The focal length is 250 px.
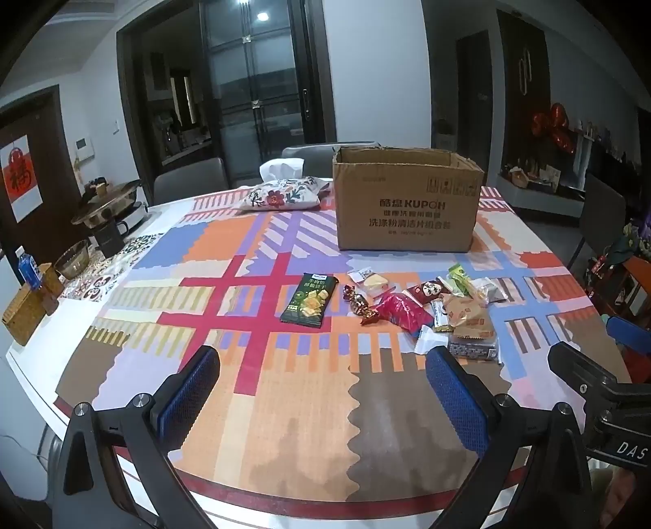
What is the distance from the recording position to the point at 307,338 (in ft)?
0.945

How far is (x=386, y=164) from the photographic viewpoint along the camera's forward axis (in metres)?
0.317

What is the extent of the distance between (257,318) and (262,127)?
155.3cm

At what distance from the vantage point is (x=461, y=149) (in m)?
2.829

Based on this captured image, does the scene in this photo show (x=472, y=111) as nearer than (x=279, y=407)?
No

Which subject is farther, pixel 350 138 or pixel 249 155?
pixel 249 155

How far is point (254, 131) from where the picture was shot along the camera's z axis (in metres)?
1.437

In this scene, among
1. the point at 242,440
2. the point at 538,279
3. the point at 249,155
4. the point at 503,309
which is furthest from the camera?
the point at 249,155

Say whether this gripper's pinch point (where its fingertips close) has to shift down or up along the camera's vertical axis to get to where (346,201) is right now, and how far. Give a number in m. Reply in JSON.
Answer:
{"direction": "up", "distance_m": 0.148}

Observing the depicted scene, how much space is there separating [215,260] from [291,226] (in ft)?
0.560

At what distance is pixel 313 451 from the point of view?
0.185 metres

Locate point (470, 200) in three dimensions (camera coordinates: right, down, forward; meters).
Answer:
(0.228, -0.117, 0.325)

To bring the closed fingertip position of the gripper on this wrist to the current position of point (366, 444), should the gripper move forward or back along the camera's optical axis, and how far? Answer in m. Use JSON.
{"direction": "forward", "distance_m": 0.054}

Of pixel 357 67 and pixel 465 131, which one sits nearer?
pixel 357 67

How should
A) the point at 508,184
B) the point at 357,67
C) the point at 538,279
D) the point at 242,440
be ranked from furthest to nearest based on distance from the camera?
the point at 508,184
the point at 357,67
the point at 538,279
the point at 242,440

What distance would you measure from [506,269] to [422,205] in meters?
0.188

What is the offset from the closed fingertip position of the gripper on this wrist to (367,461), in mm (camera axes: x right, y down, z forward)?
(39, 126, 42)

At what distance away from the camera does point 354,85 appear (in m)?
1.129

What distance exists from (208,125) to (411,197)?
1.698 metres

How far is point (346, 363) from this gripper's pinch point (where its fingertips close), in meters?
0.141

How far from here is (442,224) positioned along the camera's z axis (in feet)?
1.182

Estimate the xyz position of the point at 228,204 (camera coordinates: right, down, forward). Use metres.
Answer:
(-0.273, -0.208, 0.670)

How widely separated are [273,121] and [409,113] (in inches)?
33.85

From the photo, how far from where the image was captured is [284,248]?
0.451m

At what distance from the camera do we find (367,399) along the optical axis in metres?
0.221

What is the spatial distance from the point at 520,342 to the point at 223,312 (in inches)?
15.93

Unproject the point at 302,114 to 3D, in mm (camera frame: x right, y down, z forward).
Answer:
(-130, -1026, 1342)
